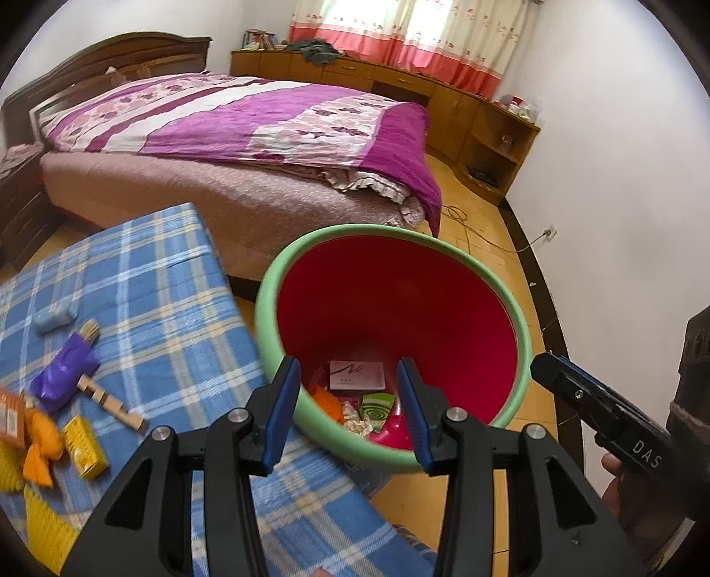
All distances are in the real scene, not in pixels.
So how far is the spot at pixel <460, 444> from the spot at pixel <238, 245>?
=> 65.9 centimeters
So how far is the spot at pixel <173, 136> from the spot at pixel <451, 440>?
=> 91.7 centimeters
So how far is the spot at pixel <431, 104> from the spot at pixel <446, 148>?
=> 47.5 centimeters
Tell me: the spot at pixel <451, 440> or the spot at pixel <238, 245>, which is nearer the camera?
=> the spot at pixel <451, 440>
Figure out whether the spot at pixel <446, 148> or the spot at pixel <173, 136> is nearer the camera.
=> the spot at pixel <173, 136>
